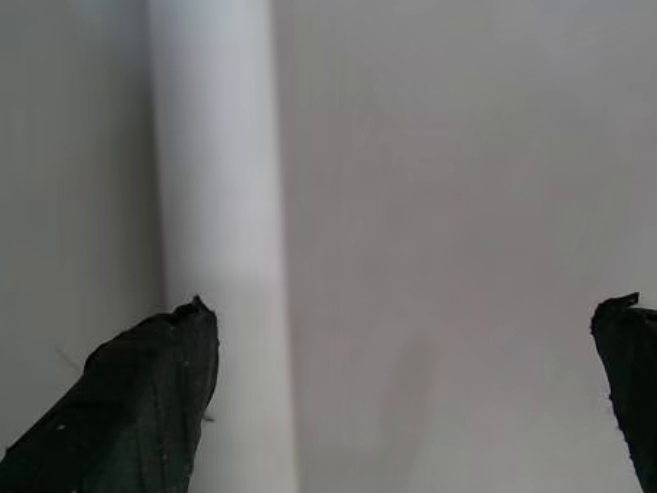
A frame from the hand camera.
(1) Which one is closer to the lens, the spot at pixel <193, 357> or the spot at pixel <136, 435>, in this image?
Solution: the spot at pixel <136, 435>
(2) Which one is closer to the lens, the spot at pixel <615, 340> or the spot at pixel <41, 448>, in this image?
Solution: the spot at pixel <41, 448>
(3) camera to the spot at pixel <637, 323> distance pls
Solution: 8.5 centimetres
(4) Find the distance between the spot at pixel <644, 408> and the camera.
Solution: 8.2 centimetres
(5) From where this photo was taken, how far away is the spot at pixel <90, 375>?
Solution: 7.8 centimetres
